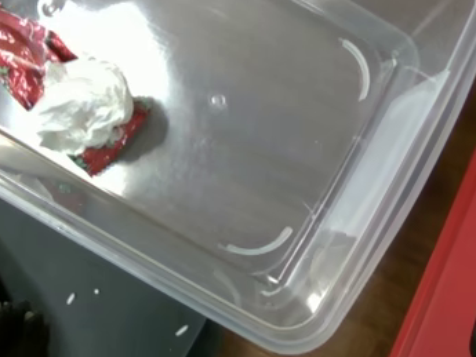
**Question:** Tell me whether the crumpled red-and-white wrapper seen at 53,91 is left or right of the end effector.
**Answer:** left

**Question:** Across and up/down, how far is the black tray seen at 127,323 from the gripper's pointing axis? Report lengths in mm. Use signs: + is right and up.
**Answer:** (-73, -119)

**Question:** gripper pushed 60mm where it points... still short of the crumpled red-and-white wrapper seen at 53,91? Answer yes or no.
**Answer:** yes

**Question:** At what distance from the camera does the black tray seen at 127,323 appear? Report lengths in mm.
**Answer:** 253

